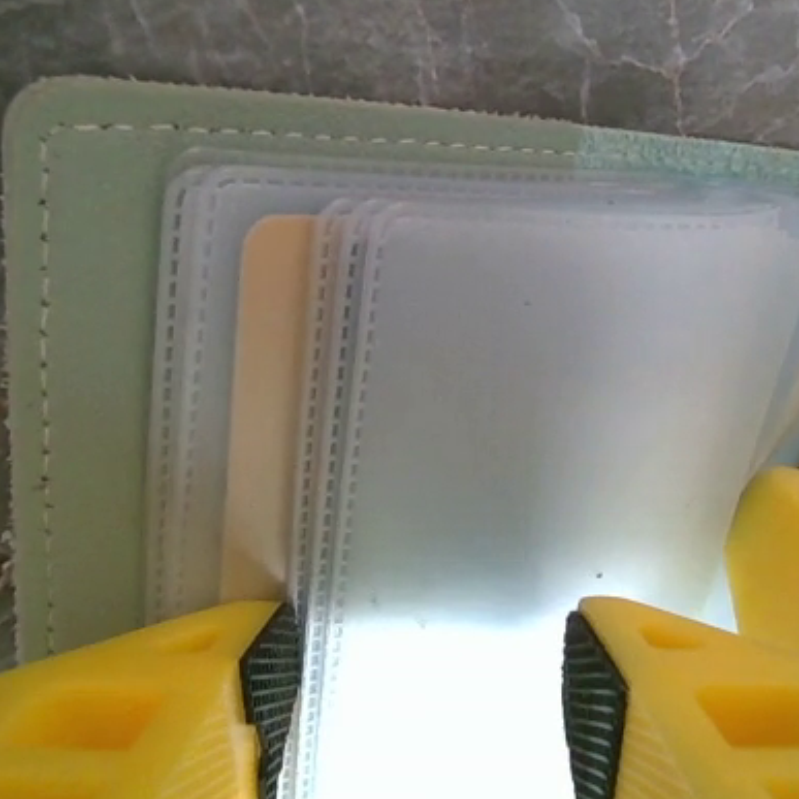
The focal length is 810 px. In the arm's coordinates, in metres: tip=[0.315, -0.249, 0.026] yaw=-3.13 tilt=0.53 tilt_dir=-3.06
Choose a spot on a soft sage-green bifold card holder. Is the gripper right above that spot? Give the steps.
Soft sage-green bifold card holder: at (85, 354)
Where the gripper would land: (411, 615)
Gap right in the image: about -0.028 m
Gap up in the image: about 0.036 m
Image right, in the arm's axes = (cos(yaw), sin(yaw)) = (cos(-3.13), sin(-3.13)) = (-1.000, -0.012)
Image up, in the arm's axes = (-sin(yaw), cos(yaw)) = (0.012, -1.000)
Move = gap right * image right + gap up * image up = -0.028 * (-1.000, -0.012) + 0.036 * (0.012, -1.000) = (0.028, -0.036) m
New position = tip + move = (0.315, -0.249) + (0.028, -0.036) = (0.343, -0.285) m
Length of the move = sqrt(0.028^2 + (-0.036)^2) = 0.046 m
Lined up (within 0.02 m)? 0.046 >= 0.02, so no
